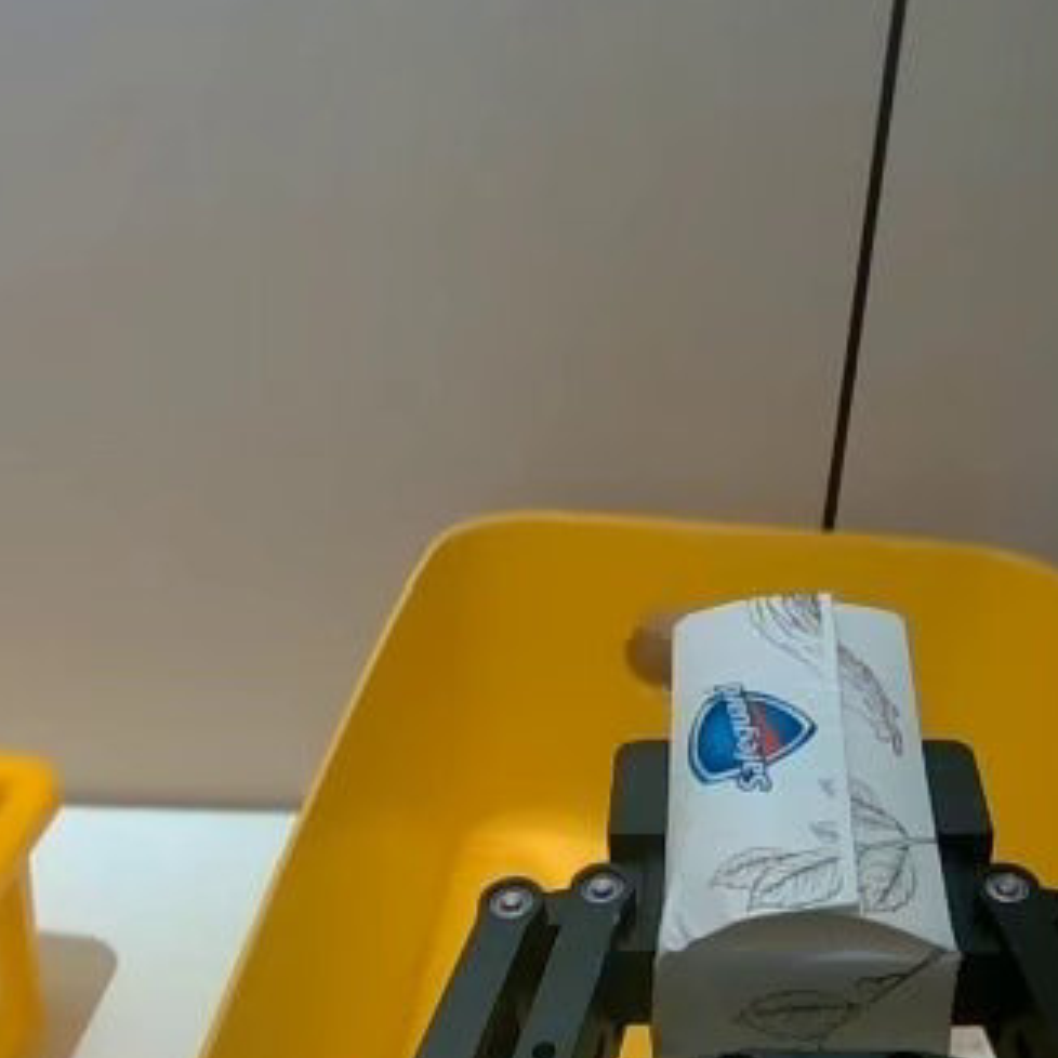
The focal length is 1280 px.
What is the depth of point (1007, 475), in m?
0.421
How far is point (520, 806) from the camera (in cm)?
43.3
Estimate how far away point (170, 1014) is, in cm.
35.3
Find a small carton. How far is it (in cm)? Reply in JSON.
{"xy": [793, 816], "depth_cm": 14.9}
